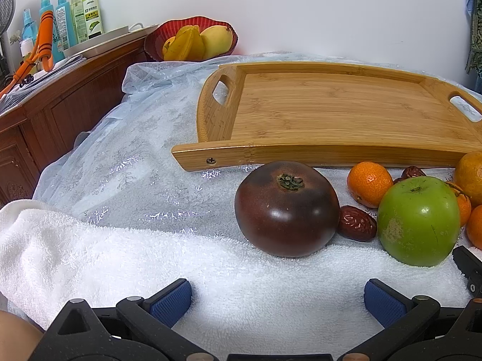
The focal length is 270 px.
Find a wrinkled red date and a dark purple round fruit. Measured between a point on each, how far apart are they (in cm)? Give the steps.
Wrinkled red date: at (356, 224), depth ≈ 16.8 cm
Dark purple round fruit: at (287, 210), depth ≈ 14.6 cm
Offset across the image ≈ 4.6 cm
Depth offset = 16.8 − 14.6 = 2.2 cm
Total distance = √(offset across the image² + depth offset²) = √(4.6² + 2.2²) = 5.1 cm
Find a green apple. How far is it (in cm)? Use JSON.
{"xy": [418, 211], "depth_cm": 13.9}
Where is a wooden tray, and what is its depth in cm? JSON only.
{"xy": [315, 113], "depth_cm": 27.7}
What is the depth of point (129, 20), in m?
0.526
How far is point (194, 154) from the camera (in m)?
0.204
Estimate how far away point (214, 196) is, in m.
0.205
